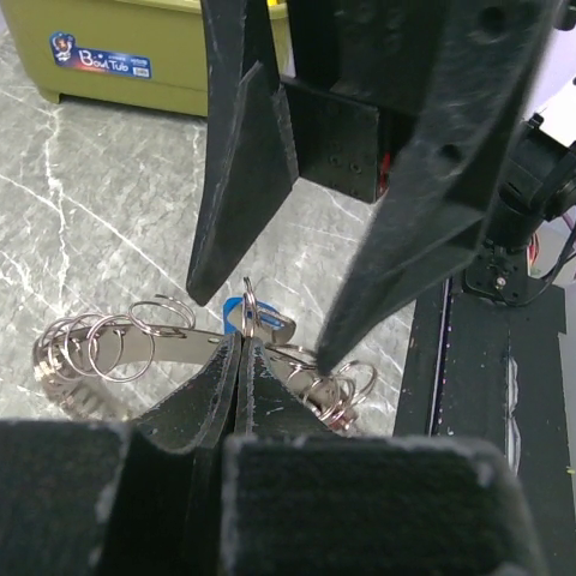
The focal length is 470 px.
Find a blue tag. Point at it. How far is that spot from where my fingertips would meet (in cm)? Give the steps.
Where the fingertips would meet: pixel (244, 347), depth ≈ 14.9 cm
Blue tag: pixel (69, 57), depth ≈ 56.2 cm
Forward = object depth - fingertip depth = 56.2 - 14.9 = 41.3 cm
Right of the fingertips ≈ -22.9 cm
Down from the fingertips ≈ -30.0 cm
Straight-line distance = sqrt(forward^2 + right^2 + down^2) = sqrt(41.3^2 + (-22.9)^2 + (-30.0)^2) = 55.9 cm
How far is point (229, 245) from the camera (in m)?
0.18
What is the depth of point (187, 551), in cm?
6.0
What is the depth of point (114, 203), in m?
0.53
